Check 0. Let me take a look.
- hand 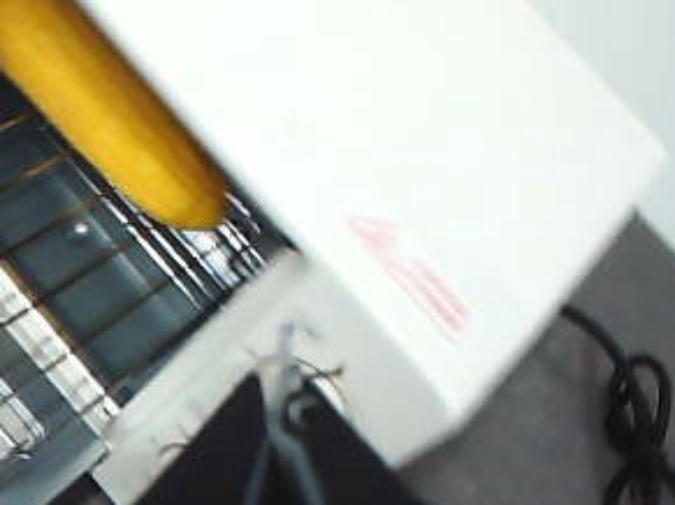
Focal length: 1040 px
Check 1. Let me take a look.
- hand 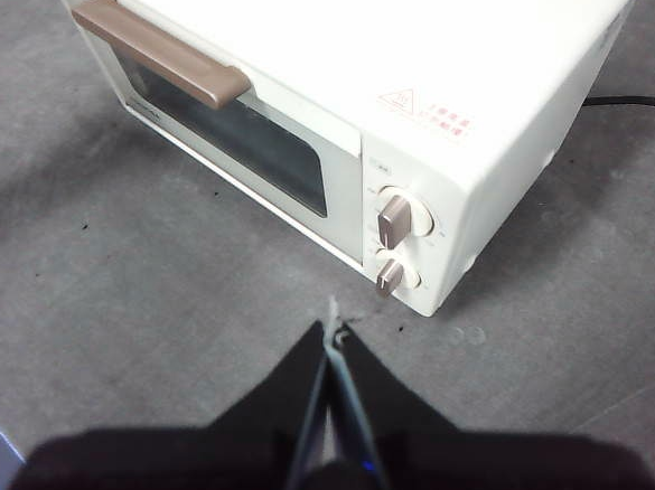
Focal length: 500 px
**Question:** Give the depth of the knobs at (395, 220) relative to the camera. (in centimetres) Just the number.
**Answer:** 26.9

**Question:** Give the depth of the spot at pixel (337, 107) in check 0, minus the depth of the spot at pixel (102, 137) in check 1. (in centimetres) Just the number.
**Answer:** -18.9

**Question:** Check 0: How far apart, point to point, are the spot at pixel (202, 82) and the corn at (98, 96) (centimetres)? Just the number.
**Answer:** 10.7

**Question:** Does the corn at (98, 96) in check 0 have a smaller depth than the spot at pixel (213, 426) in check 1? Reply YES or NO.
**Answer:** NO

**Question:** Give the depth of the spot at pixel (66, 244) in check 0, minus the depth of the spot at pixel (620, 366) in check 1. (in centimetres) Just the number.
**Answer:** 9.6

